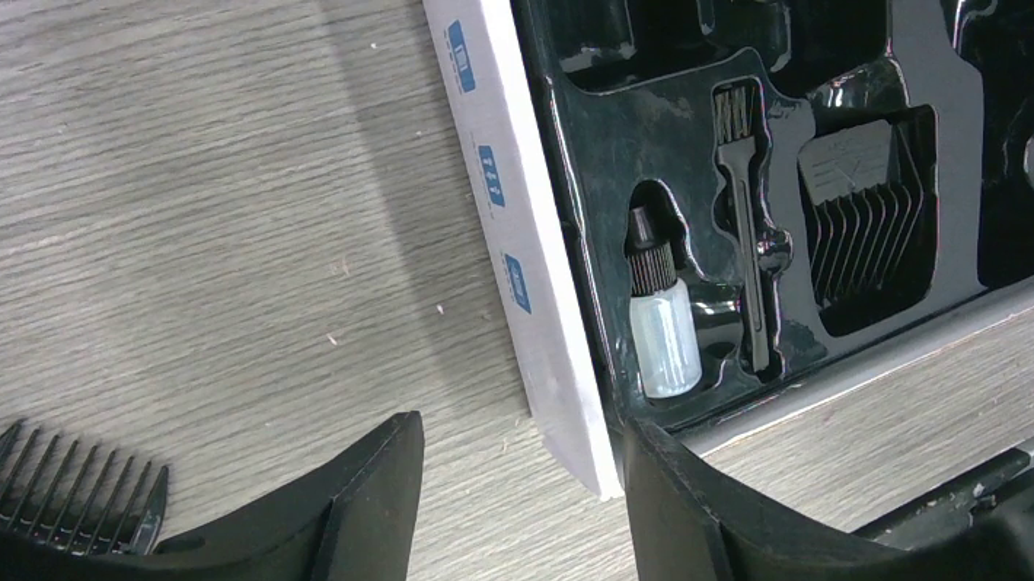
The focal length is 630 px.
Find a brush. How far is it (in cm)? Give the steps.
Location: (734, 98)
Opposite edges: (735, 85), (748, 339)
Apparent span = sqrt((748 - 735)^2 + (339 - 85)^2) = 254 px
Physical span ≈ 6.9 cm
Distance = focal length * physical span / apparent span = 630 * 6.9 / 254 = 17.1 cm
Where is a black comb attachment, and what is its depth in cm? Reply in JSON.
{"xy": [75, 495], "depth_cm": 17.3}
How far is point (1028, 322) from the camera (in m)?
0.308
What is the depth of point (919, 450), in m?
0.306
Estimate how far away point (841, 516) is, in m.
0.299
